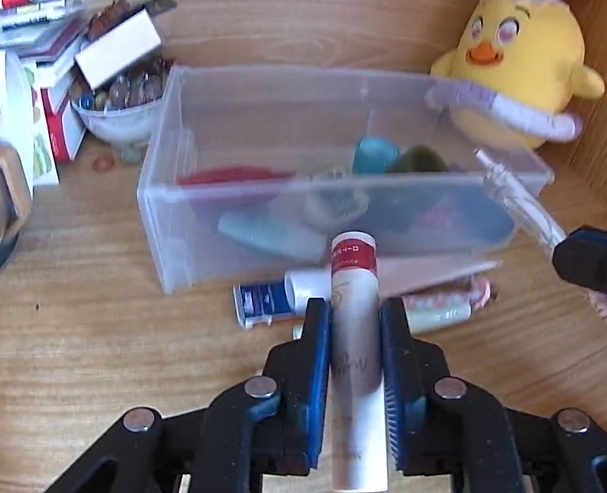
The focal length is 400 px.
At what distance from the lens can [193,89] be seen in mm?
300

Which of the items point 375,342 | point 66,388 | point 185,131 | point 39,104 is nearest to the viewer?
point 375,342

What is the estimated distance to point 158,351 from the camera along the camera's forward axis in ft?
0.68

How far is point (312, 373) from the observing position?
0.289 feet

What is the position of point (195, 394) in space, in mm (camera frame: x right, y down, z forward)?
(-57, 77, 193)

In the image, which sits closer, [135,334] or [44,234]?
[135,334]

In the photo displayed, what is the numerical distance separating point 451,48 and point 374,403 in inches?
17.67

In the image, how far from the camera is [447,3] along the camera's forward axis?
37.2 centimetres

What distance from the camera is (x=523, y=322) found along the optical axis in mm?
234

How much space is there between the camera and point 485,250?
28.0 cm

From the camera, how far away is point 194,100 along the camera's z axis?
1.011 ft

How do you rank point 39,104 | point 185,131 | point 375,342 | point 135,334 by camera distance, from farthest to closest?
point 185,131 > point 39,104 > point 135,334 > point 375,342

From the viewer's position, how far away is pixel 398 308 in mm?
111

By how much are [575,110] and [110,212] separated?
1.554 feet

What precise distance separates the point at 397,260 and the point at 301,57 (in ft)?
0.86

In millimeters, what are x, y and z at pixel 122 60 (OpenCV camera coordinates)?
(-155, -148, 282)

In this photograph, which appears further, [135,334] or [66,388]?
[135,334]

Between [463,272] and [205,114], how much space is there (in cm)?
23.9

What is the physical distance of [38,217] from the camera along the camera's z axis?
0.881 feet

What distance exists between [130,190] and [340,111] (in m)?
0.19

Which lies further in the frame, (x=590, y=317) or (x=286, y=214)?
(x=590, y=317)

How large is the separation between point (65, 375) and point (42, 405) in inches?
0.94

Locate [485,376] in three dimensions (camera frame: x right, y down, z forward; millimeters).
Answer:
(102, 78, 207)
